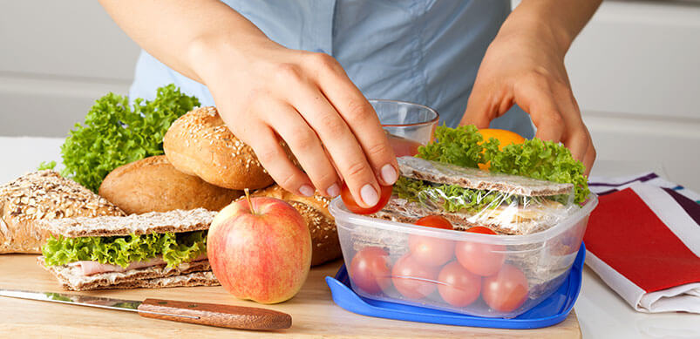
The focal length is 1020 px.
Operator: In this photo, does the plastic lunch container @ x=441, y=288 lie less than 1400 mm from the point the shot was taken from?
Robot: Yep.
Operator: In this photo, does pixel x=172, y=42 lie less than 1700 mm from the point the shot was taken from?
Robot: Yep.
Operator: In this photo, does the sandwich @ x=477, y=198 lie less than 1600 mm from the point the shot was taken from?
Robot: Yep.
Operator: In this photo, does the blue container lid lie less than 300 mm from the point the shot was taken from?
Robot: Nope.
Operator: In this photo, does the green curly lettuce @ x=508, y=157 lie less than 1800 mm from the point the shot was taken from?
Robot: Yep.
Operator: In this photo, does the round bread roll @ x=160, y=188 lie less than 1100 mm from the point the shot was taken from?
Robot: Yep.
